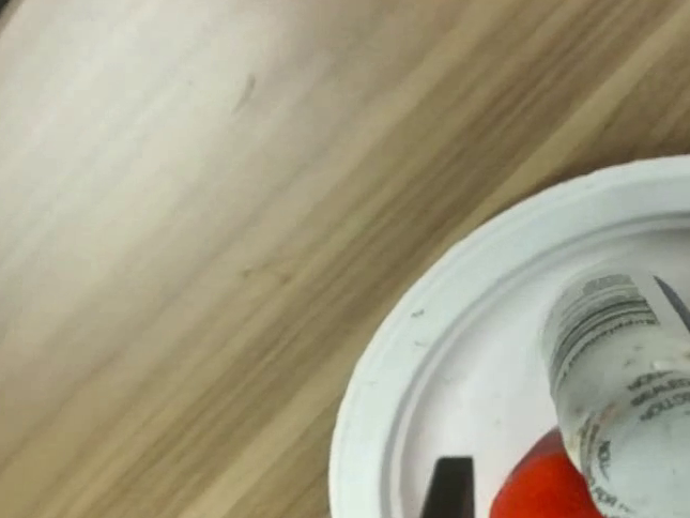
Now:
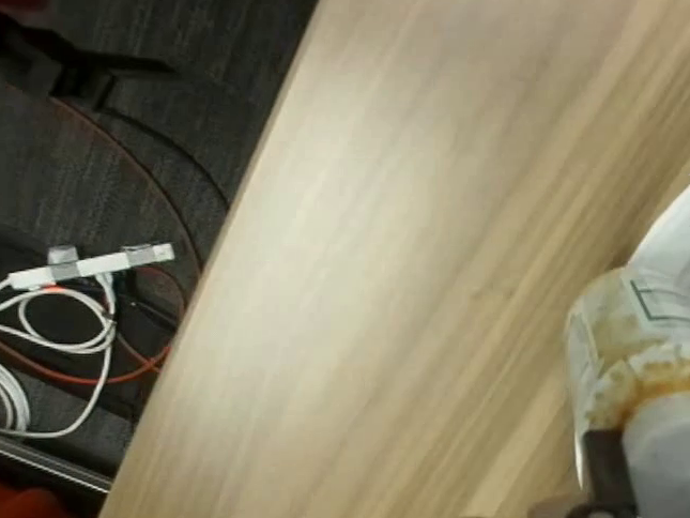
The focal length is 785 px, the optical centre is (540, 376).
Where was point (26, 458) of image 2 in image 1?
out of view
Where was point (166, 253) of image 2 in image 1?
out of view
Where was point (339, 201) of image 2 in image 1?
[90, 133]
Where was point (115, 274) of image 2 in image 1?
out of view
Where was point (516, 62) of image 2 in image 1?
[330, 27]
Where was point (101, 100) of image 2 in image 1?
out of view
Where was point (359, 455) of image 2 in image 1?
[81, 421]
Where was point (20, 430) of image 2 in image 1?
out of view
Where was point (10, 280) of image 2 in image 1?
out of view
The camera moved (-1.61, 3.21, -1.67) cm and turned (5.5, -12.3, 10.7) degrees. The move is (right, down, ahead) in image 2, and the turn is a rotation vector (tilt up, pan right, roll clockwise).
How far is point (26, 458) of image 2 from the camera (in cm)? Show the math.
Match in image 1: out of view, so can't triangulate
Estimated depth ~ 138.8 cm
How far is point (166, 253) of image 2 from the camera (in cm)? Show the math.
Match in image 1: out of view, so can't triangulate
Estimated depth ~ 132.9 cm
